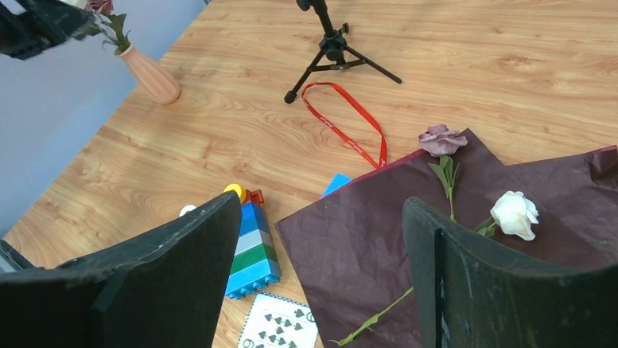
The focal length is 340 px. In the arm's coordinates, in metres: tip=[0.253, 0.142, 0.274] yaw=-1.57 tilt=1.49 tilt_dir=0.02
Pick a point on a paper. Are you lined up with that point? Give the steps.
Paper: at (279, 328)
Spot straight below the gripper: (401, 313)
Error right in the picture ≈ -0.139 m
Error up in the picture ≈ -0.007 m
Picture right, in the arm's axes = (cos(yaw), sin(yaw)) = (cos(-1.57), sin(-1.57)) = (0.001, -1.000)
Picture up, in the arm's axes = (-sin(yaw), cos(yaw)) = (1.000, 0.001)
Move = error right · picture right + error up · picture up = -0.139 · (0.001, -1.000) + (-0.007) · (1.000, 0.001) = (-0.007, 0.139) m
Target = tip + move = (0.253, 0.142) + (-0.007, 0.139) = (0.246, 0.281) m
Length of the move = √((-0.007)² + 0.139²) = 0.139 m
Lined up (within 0.02 m)? 0.139 ≥ 0.02, so no
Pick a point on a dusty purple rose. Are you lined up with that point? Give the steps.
Dusty purple rose: at (441, 140)
Spot straight below the gripper: (401, 313)
Error right in the picture ≈ 0.072 m
Error up in the picture ≈ 0.179 m
Picture right, in the arm's axes = (cos(yaw), sin(yaw)) = (cos(-1.57), sin(-1.57)) = (0.001, -1.000)
Picture up, in the arm's axes = (-sin(yaw), cos(yaw)) = (1.000, 0.001)
Move = error right · picture right + error up · picture up = 0.072 · (0.001, -1.000) + 0.179 · (1.000, 0.001) = (0.179, -0.072) m
Target = tip + move = (0.253, 0.142) + (0.179, -0.072) = (0.432, 0.070) m
Length of the move = √(0.179² + (-0.072)²) = 0.193 m
Lined up (within 0.02 m)? 0.193 ≥ 0.02, so no
